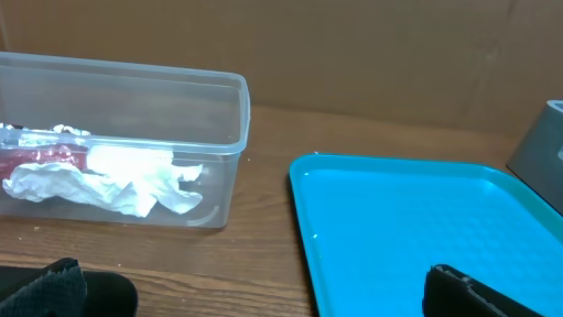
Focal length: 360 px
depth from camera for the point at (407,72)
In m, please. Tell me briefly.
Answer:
0.593 m from the camera.
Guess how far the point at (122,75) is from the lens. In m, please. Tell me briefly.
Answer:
About 0.414 m.
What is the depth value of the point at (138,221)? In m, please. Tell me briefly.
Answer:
It's 0.325 m away.
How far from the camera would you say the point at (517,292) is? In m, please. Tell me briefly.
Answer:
I'd estimate 0.328 m.
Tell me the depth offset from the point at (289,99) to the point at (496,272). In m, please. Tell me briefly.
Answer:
Looks like -0.273 m.
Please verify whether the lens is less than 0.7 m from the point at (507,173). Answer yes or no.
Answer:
yes
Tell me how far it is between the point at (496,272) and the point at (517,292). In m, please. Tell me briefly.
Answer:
Around 0.022 m, point to point.
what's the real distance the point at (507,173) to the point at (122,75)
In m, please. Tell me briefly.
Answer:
Straight line: 0.534 m.
